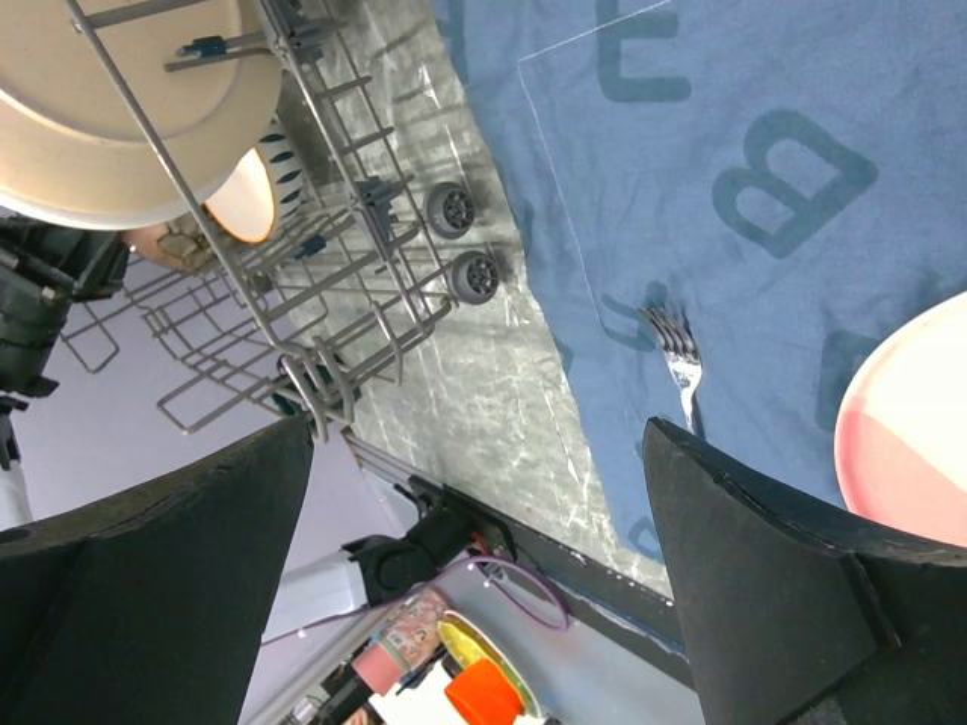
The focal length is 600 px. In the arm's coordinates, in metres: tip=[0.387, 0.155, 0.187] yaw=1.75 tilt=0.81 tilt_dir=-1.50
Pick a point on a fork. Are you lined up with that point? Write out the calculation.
Fork: at (680, 348)
Going straight down, the gripper lands at: (791, 195)
Error right in the picture ≈ -0.027 m
Error up in the picture ≈ -0.103 m
Picture right, in the arm's axes = (cos(yaw), sin(yaw)) = (cos(1.75), sin(1.75)) = (-0.178, 0.984)
Picture up, in the arm's axes = (-sin(yaw), cos(yaw)) = (-0.984, -0.178)
Move = error right * picture right + error up * picture up = -0.027 * (-0.178, 0.984) + (-0.103) * (-0.984, -0.178) = (0.106, -0.008) m
Target = tip + move = (0.387, 0.155) + (0.106, -0.008) = (0.493, 0.147) m
Distance to move = sqrt(0.106^2 + (-0.008)^2) = 0.106 m
Lined up (within 0.02 m)? 0.106 >= 0.02, so no
